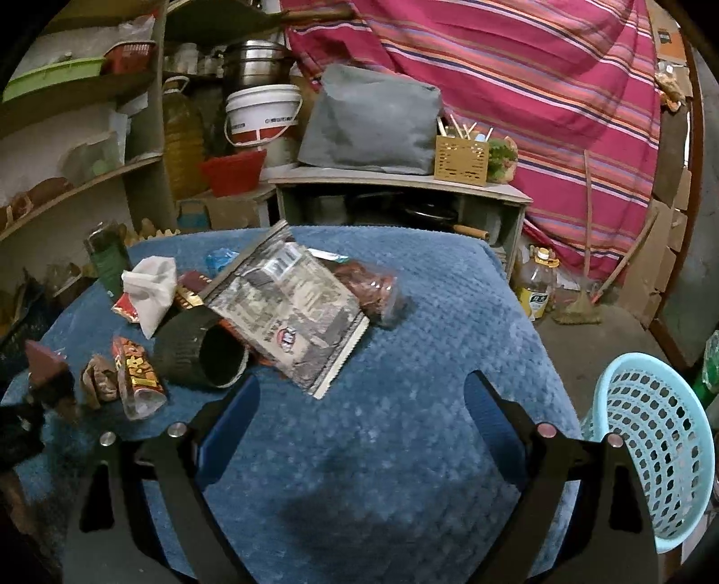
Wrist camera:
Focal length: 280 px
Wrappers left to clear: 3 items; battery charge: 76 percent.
Operator: Quick one: the large grey foil bag at (292,310) nearer the lens than the striped curtain at (539,90)? Return a boolean.
Robot: true
Operator: The oil bottle at (536,287) and the table at (426,314): which of them is farther from the lens?
Robot: the oil bottle
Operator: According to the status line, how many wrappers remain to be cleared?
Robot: There are 3 items left to clear.
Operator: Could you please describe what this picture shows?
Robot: The picture shows a gripper over a surface covered in blue textured fabric, with crumpled packaging and a dark cylindrical container on it, in a cluttered room with shelves and a pink striped cloth.
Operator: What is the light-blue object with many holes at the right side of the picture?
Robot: It is a plastic basket.
Operator: distance from camera to the red-yellow wrapper at (139,377)?
Robot: about 176 millimeters
